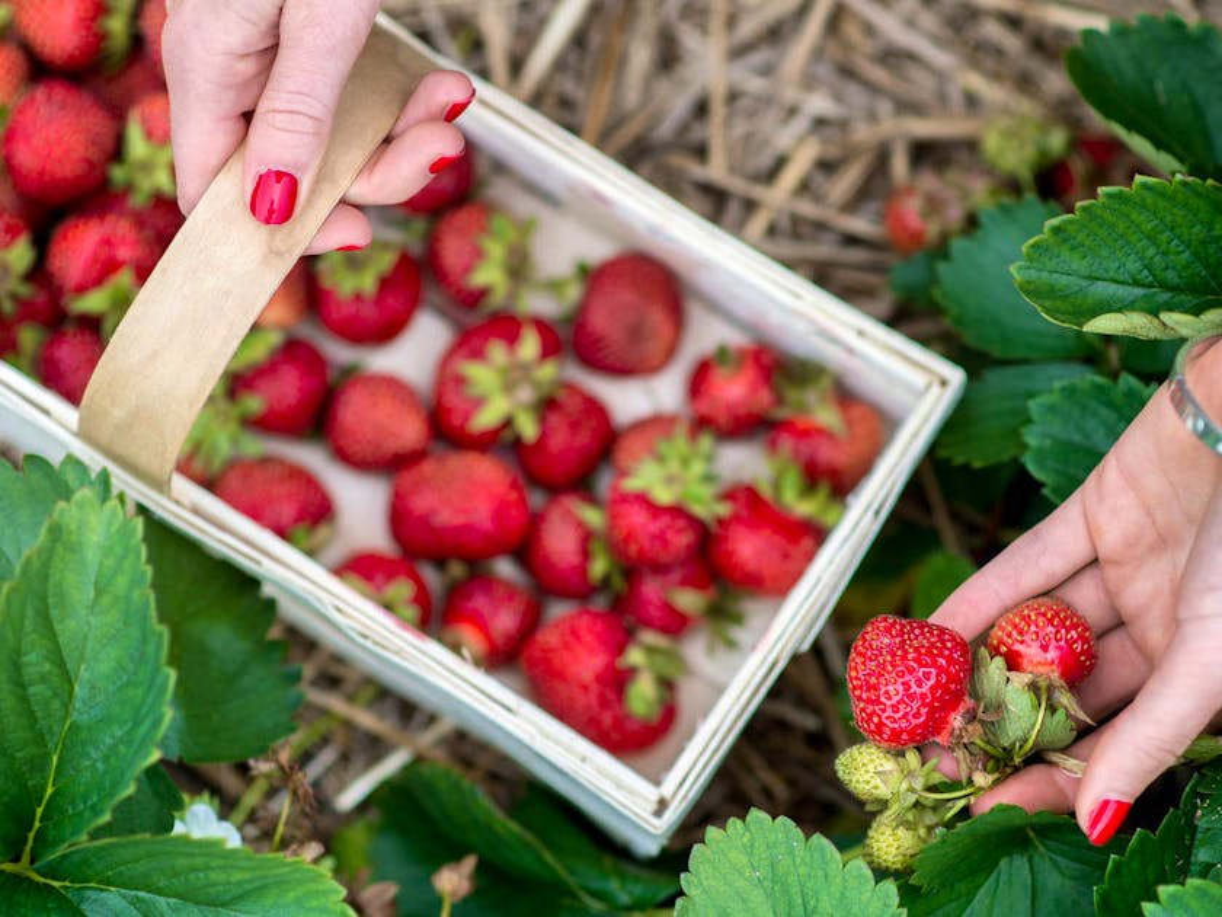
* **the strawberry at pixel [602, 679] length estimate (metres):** 0.046
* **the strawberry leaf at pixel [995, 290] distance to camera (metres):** 0.588
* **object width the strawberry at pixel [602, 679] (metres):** 0.030
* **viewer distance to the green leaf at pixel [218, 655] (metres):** 0.537
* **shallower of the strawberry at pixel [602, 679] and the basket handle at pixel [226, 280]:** basket handle
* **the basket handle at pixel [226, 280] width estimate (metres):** 0.025
